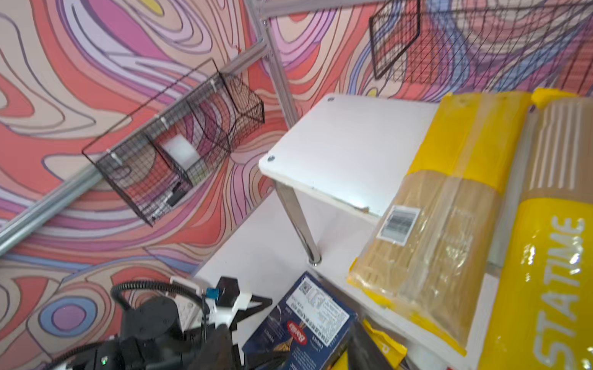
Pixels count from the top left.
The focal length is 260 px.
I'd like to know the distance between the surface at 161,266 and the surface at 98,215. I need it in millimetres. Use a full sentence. Taking depth into account, the surface at 161,266 and the surface at 98,215 are 218 millimetres apart.
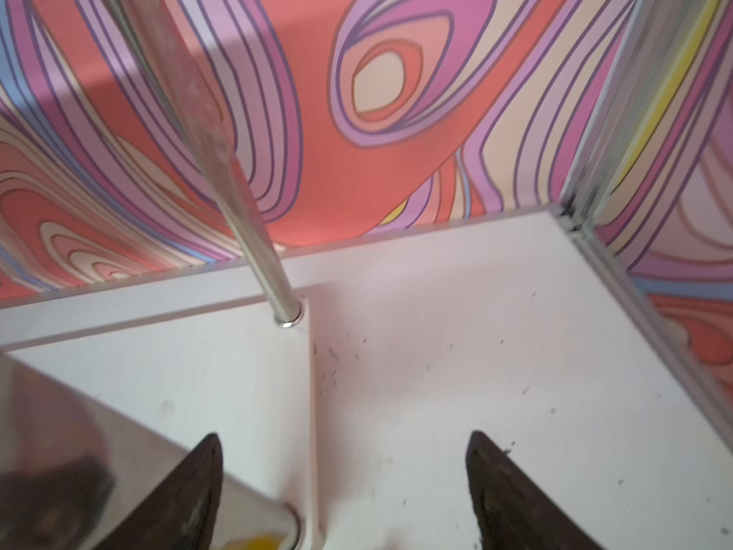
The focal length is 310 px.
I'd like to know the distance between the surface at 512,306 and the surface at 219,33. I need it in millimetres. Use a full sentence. Taking depth into account, the surface at 512,306 and the surface at 219,33 are 410 millimetres apart.
